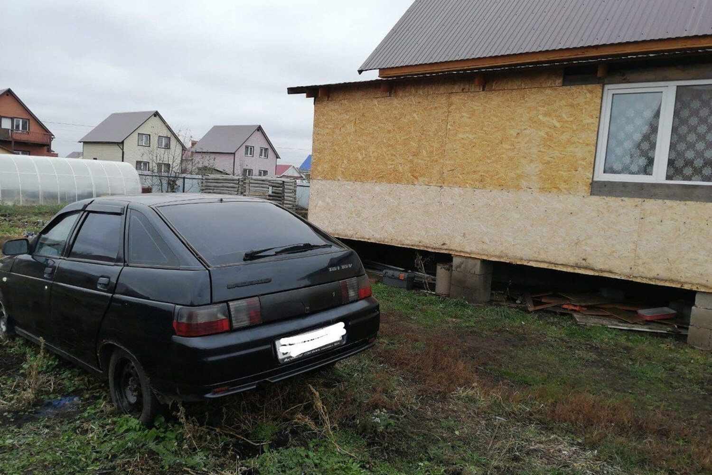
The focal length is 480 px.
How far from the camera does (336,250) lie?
12.7 ft

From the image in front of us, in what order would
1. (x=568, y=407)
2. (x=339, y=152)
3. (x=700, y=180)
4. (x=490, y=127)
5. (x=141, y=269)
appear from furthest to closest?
(x=339, y=152), (x=490, y=127), (x=700, y=180), (x=568, y=407), (x=141, y=269)

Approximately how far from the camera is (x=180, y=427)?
10.9ft

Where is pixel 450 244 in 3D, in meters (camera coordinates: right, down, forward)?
(1.59, 0.12, 8.13)

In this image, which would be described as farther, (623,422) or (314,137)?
(314,137)

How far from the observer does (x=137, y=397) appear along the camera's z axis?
3430 millimetres

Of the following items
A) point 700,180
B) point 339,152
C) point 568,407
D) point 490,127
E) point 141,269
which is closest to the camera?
point 141,269

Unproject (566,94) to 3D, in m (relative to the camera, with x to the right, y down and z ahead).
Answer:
(3.02, -2.05, 6.97)

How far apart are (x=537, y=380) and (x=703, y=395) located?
4.86 feet

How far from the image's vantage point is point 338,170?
962 centimetres

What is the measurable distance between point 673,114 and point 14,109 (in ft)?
181

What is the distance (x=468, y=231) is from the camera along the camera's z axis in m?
7.90

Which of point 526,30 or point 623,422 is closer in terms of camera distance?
point 623,422

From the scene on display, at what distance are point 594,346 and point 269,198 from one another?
21.2m

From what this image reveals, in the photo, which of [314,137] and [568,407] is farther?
[314,137]

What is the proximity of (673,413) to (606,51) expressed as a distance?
526 centimetres

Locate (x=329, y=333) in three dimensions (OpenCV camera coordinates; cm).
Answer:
(-19, 68, 344)

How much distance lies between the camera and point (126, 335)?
3219mm

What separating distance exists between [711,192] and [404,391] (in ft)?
15.6

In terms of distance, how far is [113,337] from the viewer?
3.35 metres

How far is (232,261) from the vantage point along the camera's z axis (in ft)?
10.4

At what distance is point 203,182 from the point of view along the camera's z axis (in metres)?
27.0

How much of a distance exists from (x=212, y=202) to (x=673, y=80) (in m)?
5.96
